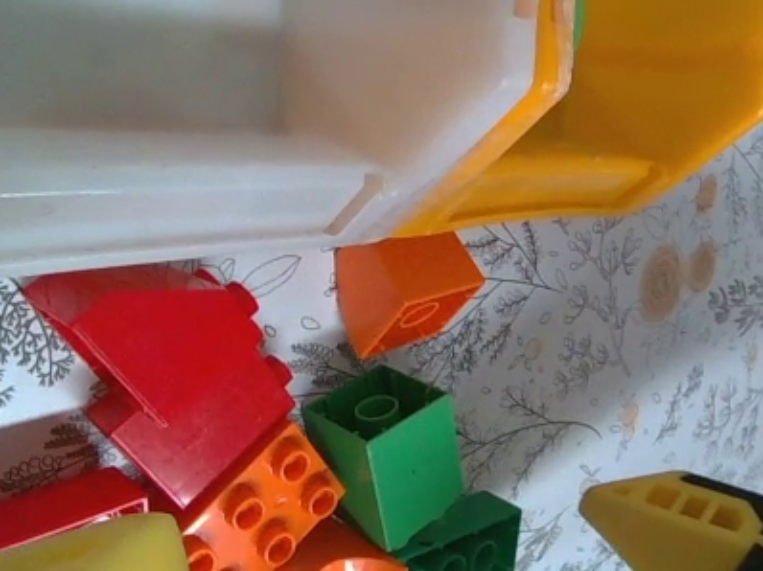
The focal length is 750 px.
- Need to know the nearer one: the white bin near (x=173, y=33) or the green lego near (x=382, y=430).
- The white bin.
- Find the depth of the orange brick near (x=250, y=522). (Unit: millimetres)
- 190 millimetres.
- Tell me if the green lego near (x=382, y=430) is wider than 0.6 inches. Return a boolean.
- True
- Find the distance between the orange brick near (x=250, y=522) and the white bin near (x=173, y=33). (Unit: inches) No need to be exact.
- 5 inches.
